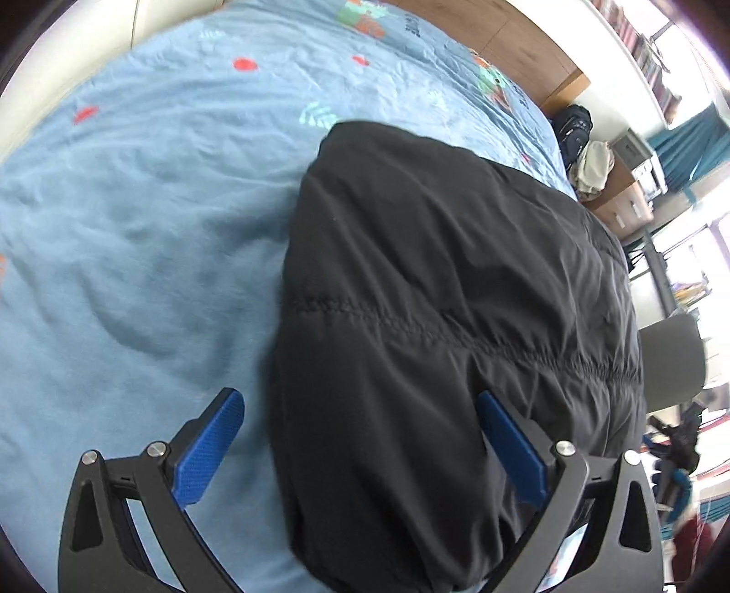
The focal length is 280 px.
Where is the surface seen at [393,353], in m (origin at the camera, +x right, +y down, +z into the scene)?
(0.013, 0.018, 0.113)

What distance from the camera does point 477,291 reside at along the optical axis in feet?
0.44

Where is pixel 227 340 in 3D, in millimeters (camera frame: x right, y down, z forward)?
(-90, 22, 172)

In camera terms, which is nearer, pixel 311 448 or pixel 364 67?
pixel 311 448

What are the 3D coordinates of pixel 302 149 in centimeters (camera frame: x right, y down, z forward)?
(-6.3, -16.8, 25.8)

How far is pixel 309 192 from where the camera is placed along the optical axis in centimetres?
14.8

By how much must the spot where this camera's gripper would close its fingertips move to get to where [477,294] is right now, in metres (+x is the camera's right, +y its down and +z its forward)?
(0.058, -0.042, 0.002)

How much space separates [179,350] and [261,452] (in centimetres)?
8.6

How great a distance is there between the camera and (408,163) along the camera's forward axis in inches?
6.67

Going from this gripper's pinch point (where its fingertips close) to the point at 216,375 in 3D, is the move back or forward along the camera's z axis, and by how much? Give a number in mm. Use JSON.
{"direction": "forward", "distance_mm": 31}

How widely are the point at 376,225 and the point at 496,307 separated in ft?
0.24

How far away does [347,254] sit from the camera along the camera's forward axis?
0.417 feet

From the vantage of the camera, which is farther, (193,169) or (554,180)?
(554,180)

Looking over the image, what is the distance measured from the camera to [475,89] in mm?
692

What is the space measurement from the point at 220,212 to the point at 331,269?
0.14 m

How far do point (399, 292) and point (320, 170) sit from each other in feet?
0.32

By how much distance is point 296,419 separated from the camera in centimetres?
10.9

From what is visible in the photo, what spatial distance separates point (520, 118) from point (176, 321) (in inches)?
47.13

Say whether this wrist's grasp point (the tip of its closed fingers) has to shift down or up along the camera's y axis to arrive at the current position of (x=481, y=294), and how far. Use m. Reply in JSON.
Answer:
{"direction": "up", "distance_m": 0.042}

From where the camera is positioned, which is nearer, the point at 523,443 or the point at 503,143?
the point at 523,443

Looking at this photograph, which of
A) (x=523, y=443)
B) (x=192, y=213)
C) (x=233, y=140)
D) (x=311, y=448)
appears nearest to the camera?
(x=523, y=443)

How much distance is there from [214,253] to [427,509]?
0.677 feet

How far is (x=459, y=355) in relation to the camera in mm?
117

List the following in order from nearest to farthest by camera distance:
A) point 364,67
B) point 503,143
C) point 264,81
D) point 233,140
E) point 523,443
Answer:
point 523,443 → point 233,140 → point 264,81 → point 364,67 → point 503,143

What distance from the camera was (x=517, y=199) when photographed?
16.8cm

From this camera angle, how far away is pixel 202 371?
0.522 ft

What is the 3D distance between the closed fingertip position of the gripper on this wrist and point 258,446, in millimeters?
89
